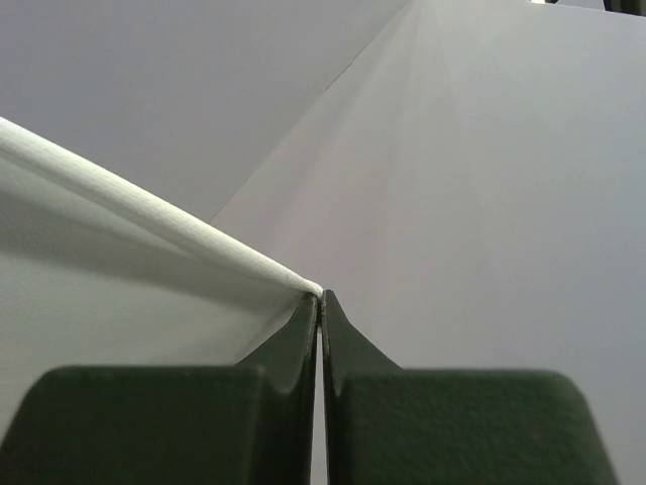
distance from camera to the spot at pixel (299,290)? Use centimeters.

14.9 cm

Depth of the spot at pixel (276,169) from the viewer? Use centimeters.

70.9 cm

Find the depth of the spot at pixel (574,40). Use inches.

16.2 in

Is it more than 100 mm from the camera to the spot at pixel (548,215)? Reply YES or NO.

YES

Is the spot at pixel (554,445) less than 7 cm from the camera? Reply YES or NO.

YES

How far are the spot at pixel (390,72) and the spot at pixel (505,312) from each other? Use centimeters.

42.9 cm

